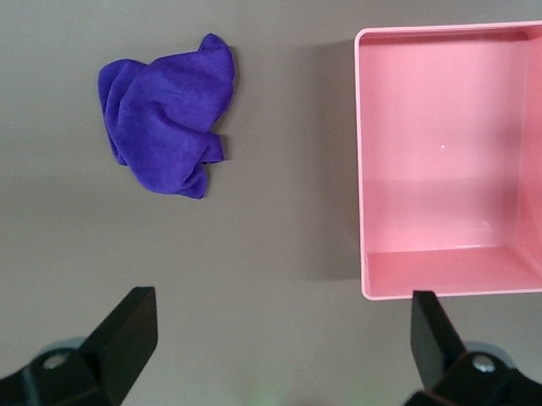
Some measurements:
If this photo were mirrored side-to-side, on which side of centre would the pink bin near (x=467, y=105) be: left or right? left
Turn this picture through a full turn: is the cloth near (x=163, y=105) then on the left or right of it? left
